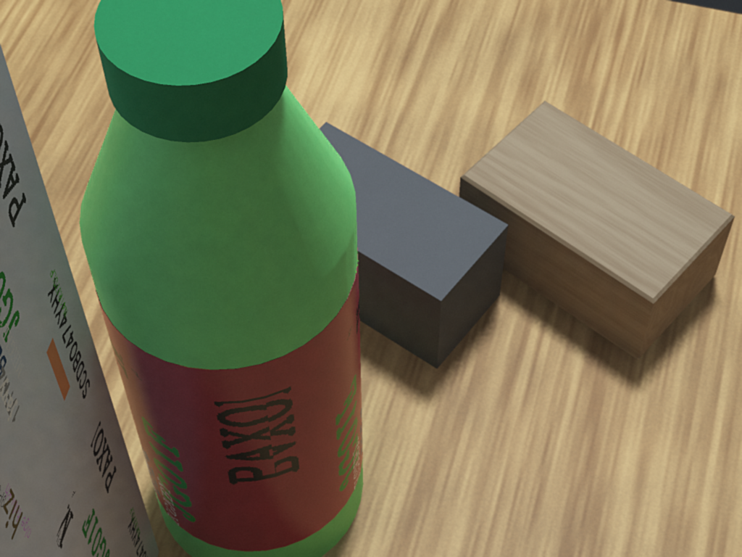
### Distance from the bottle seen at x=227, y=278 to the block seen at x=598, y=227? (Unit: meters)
0.147 metres

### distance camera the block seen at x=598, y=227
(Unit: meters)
0.357 metres

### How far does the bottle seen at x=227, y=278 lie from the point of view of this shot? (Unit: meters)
0.237 metres

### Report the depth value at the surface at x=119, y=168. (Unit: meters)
0.233 metres

